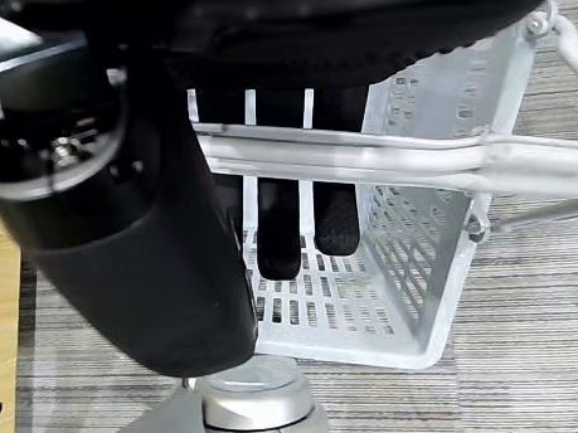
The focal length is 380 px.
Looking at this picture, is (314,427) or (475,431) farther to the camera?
(475,431)

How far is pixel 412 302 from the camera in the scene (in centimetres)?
31.2

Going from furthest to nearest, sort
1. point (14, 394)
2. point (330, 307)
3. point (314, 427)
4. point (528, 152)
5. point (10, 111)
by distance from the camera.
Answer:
point (14, 394), point (330, 307), point (314, 427), point (528, 152), point (10, 111)

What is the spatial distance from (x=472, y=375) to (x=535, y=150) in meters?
0.562

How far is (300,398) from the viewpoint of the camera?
0.241 meters

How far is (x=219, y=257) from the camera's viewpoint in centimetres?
7.5

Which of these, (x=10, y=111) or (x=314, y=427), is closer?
(x=10, y=111)

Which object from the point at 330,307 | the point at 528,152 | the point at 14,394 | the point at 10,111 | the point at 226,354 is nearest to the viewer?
the point at 10,111

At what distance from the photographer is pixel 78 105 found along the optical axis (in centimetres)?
5.2

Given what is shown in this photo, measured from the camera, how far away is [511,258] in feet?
1.974

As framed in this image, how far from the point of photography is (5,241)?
510 millimetres

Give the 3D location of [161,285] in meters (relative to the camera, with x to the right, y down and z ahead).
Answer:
(-0.022, 0.012, 0.064)

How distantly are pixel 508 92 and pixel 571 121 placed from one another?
0.509 meters

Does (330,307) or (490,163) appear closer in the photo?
(490,163)

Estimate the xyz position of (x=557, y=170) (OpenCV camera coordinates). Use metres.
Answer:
(0.080, -0.014, 0.123)

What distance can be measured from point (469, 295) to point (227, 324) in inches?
23.41

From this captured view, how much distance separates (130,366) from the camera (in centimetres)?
62.4

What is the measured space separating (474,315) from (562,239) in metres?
0.168

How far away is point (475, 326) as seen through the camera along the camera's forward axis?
0.594m

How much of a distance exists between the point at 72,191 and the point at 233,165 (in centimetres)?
6.1

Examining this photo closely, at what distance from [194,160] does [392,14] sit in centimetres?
3.8

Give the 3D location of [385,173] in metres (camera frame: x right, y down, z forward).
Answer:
(0.028, -0.013, 0.114)

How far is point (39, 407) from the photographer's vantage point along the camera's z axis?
0.617 metres
